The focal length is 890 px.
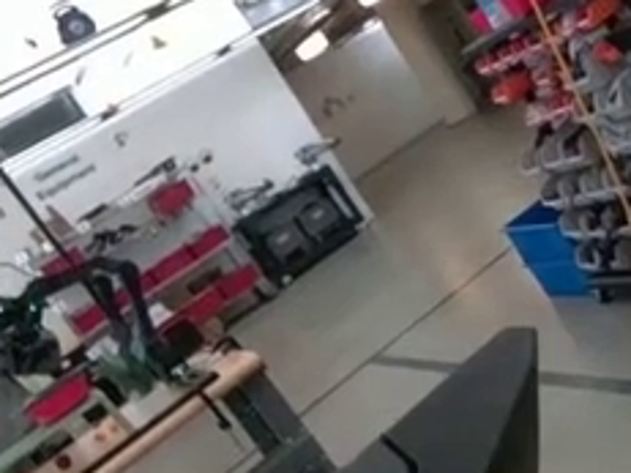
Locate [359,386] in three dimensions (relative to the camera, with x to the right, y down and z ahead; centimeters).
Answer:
(24.1, 77.6, 467.0)

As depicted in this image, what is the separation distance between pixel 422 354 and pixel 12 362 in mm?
2114

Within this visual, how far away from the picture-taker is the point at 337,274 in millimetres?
5686

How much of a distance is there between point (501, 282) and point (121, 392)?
8.362 ft

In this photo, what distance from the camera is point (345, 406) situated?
179.20 inches

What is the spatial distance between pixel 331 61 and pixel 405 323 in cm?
162.2

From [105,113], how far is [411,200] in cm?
176.2

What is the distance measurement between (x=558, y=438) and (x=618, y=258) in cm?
87.7

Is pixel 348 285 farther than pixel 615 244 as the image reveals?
Yes

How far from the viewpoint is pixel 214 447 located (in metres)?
2.908

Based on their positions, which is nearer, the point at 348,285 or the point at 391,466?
the point at 391,466

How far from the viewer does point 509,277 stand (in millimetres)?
4762

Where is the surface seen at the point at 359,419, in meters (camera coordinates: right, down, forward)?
(0.220, 0.864, 4.269)

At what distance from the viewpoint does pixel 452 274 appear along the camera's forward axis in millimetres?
5180

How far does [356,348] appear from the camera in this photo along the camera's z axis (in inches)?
199.89

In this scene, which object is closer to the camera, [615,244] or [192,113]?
[615,244]

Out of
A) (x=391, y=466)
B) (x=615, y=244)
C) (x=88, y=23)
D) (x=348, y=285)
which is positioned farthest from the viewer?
(x=348, y=285)

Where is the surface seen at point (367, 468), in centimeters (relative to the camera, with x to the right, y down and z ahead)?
(0.4, 1.8, 7.0)

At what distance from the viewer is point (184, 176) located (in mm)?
5265

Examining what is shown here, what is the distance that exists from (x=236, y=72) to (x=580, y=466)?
11.183ft

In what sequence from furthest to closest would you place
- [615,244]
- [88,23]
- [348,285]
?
1. [348,285]
2. [88,23]
3. [615,244]

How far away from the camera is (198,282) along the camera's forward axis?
17.315ft

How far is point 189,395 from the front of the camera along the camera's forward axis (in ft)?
8.675
